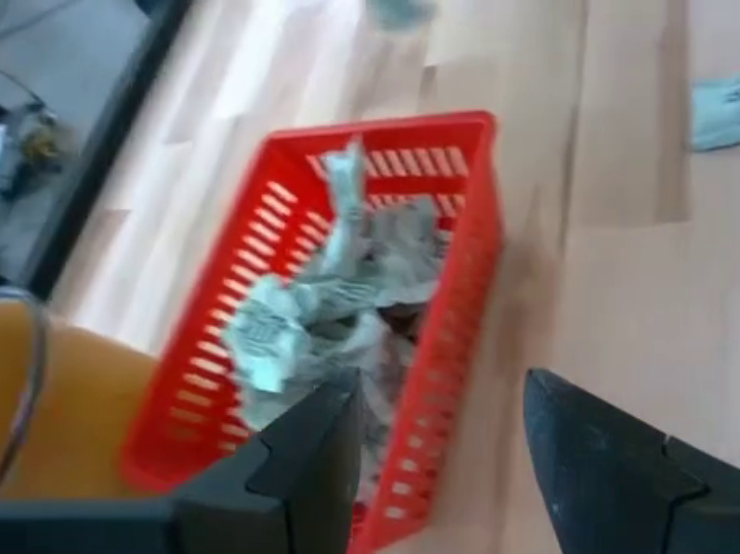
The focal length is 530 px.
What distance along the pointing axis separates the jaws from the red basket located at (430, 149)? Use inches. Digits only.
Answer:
4.4
